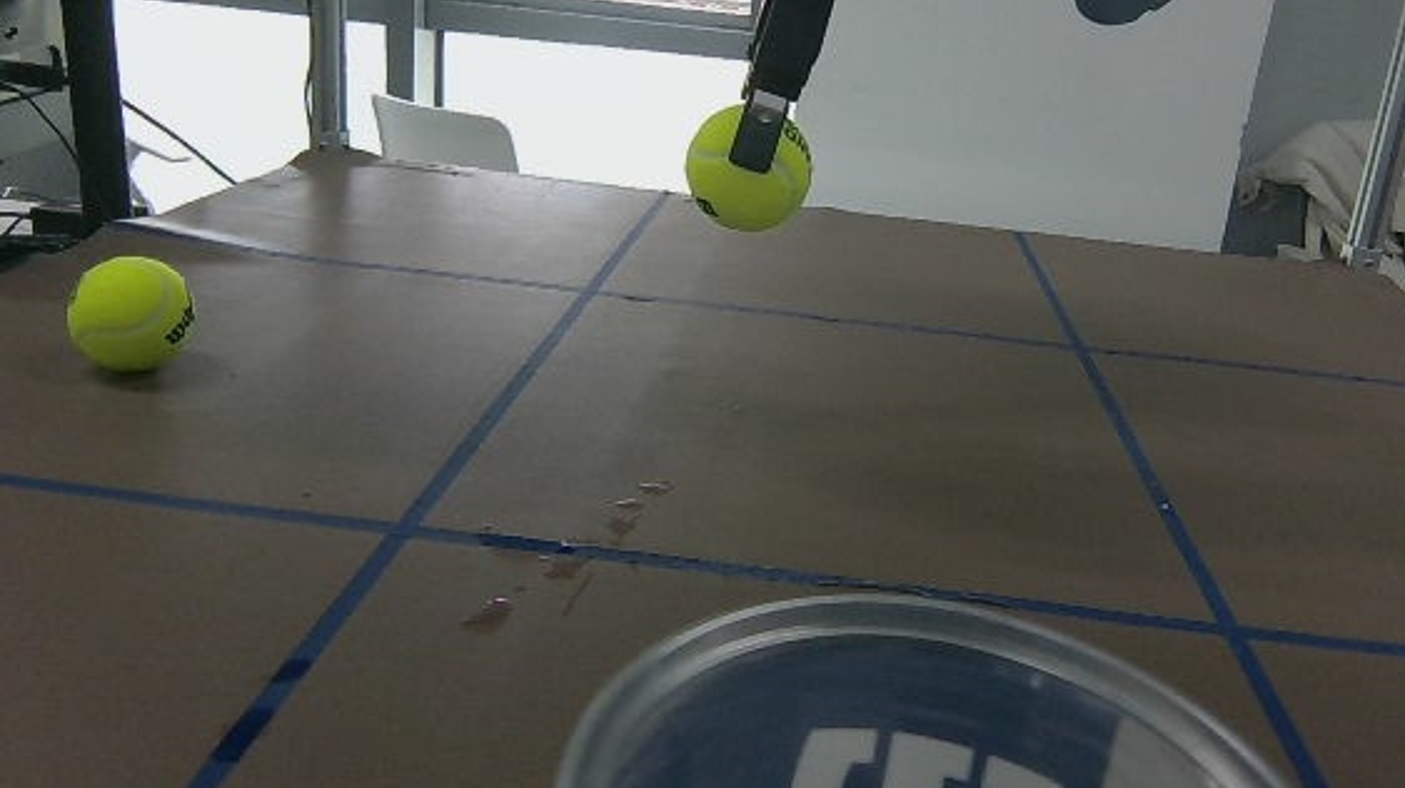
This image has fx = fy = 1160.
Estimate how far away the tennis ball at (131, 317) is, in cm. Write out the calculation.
Real size: about 6.7 cm
Endpoints: (131, 258), (131, 370)
Apparent size = 370 - 258 = 112 px
Depth = focal length * real size / apparent size = 1160 * 6.7 / 112 = 69.4 cm
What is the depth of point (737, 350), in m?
0.84
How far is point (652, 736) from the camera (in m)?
0.44
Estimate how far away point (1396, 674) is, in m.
0.53
